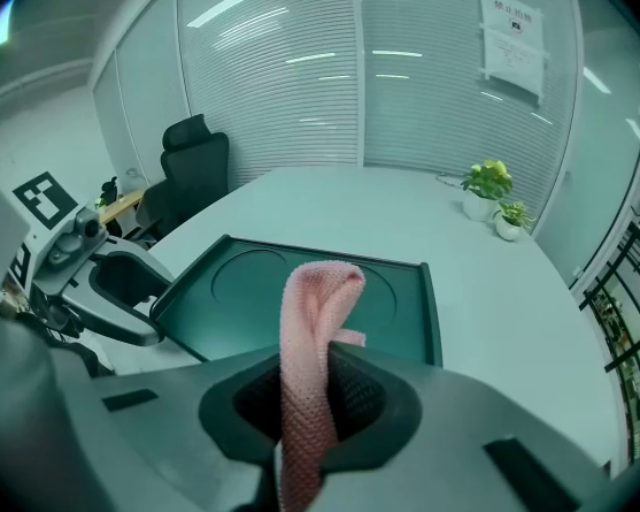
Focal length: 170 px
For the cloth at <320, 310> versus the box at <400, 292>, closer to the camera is the cloth.
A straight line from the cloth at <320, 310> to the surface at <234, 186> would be 119.6 centimeters long.
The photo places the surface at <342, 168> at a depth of 73.9 centimeters.
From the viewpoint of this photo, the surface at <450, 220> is 35.6 centimeters away.
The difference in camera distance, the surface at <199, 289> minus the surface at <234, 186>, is -88.1 centimeters.
